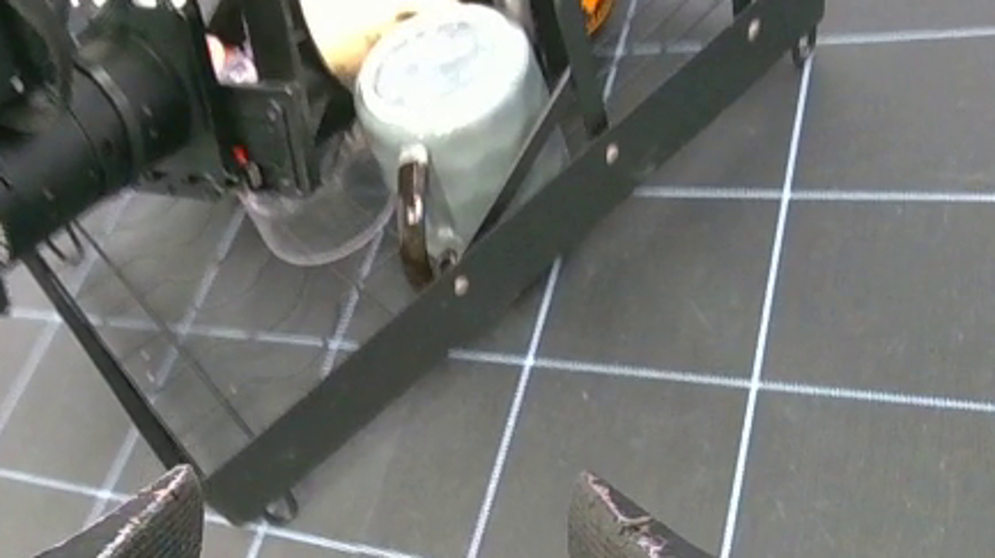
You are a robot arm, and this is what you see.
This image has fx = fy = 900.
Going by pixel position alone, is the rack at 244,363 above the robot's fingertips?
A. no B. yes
B.
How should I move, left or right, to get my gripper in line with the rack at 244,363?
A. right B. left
B.
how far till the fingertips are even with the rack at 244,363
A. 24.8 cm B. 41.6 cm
A.
